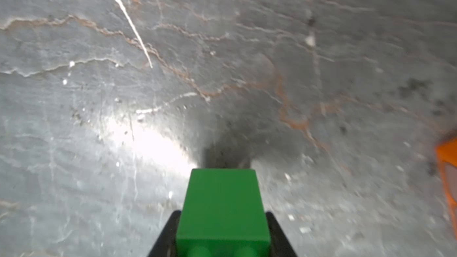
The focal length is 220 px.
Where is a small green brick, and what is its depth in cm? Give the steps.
Location: (223, 235)
Opposite edges: (177, 230), (269, 230)
Size in pixels = 269 - 177 = 92 px
Real size ~ 3.2 cm
Distance = focal length * real size / size in pixels = 220 * 3.2 / 92 = 7.7 cm
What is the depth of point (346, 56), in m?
0.104
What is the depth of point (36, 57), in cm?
10.7
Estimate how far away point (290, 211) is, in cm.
12.6
